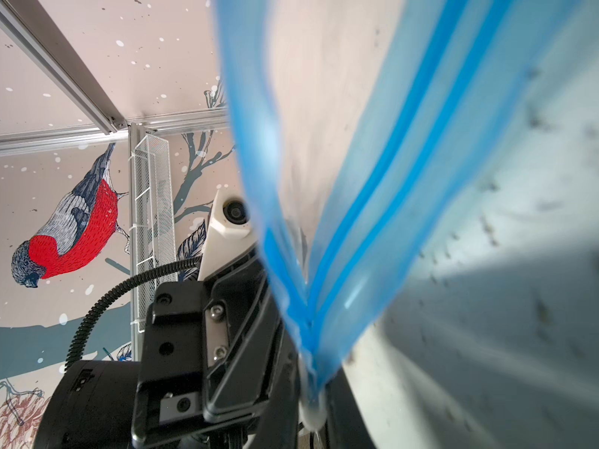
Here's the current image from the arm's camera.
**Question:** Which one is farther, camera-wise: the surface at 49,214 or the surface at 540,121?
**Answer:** surface at 49,214

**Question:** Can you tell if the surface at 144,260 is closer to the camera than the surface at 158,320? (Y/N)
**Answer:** N

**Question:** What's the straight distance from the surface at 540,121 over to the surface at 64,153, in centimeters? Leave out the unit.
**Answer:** 101.9

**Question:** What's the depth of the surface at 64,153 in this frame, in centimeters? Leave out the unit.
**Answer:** 75.0

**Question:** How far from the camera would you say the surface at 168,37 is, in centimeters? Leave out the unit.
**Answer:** 57.7

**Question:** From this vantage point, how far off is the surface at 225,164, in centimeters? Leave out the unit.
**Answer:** 77.8

